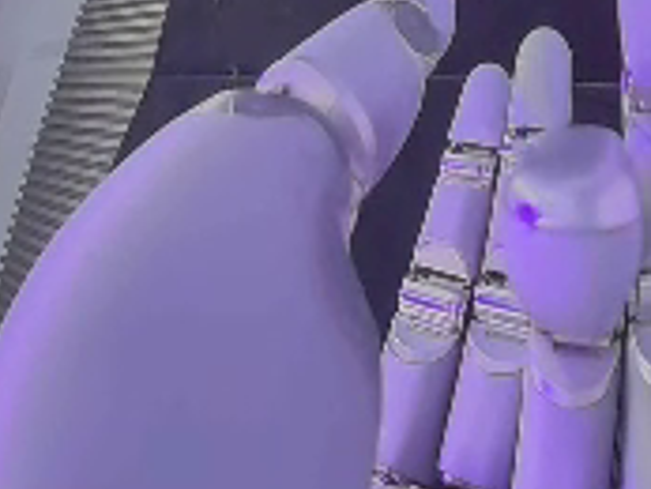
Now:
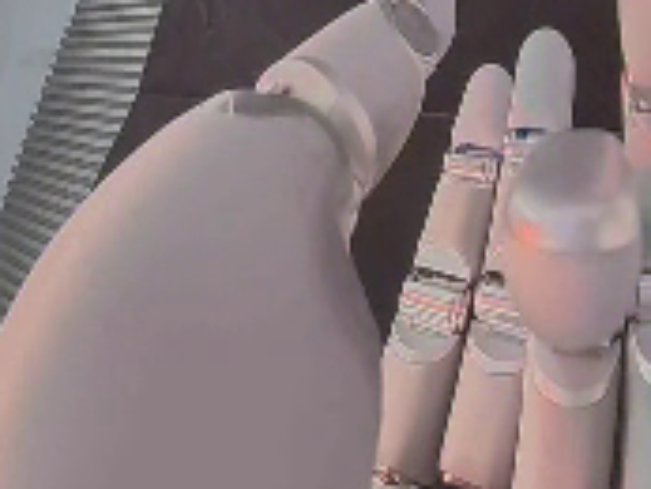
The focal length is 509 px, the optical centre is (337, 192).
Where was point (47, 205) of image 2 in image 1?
[63, 191]
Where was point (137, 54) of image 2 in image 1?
[148, 37]
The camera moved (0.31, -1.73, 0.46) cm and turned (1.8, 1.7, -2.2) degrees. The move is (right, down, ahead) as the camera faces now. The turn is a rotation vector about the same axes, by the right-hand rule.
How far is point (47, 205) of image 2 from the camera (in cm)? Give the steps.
Same point in image 1: (63, 191)
Lens distortion: too large to triangulate
Depth by eye ≈ 119.6 cm
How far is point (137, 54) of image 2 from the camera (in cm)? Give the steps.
Same point in image 1: (148, 37)
Lens distortion: too large to triangulate
Depth by eye ≈ 122.7 cm
